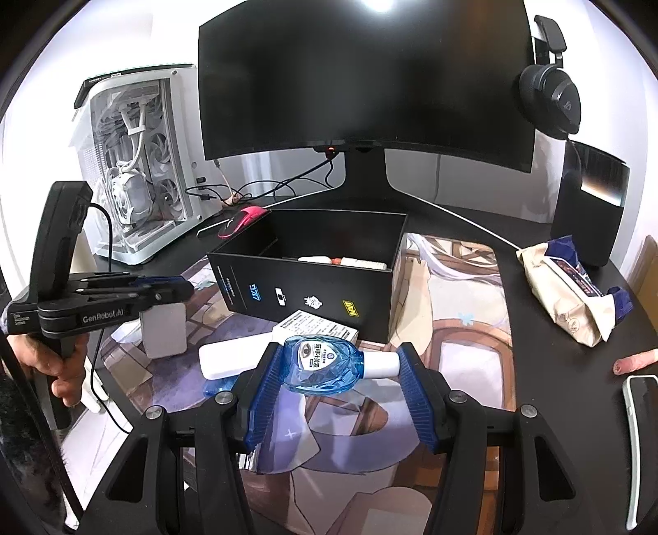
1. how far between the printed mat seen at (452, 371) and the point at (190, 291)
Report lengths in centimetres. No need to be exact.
I get 23 cm.
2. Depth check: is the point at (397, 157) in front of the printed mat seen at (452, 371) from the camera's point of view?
no
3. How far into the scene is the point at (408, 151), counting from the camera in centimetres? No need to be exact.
About 47 cm.
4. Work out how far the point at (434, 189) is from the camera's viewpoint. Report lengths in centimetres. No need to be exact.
The depth is 50 cm.
